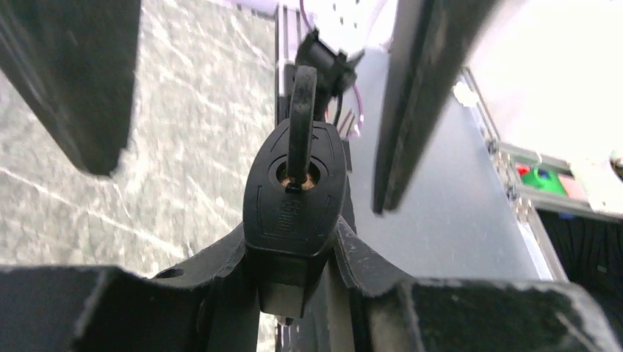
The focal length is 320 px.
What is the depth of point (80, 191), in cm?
34.6
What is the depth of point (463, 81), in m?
0.865
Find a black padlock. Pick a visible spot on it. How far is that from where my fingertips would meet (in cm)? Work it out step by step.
Where the fingertips would meet: pixel (297, 215), depth ≈ 14.9 cm
Black padlock: pixel (291, 209), depth ≈ 8.8 cm
Forward = object depth - fingertip depth = 8.8 - 14.9 = -6.1 cm
Right of the fingertips ≈ 0.1 cm
Down from the fingertips ≈ -0.9 cm
Total distance = √(forward² + right² + down²) = √((-6.1)² + 0.1² + (-0.9)²) = 6.2 cm
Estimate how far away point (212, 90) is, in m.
0.492
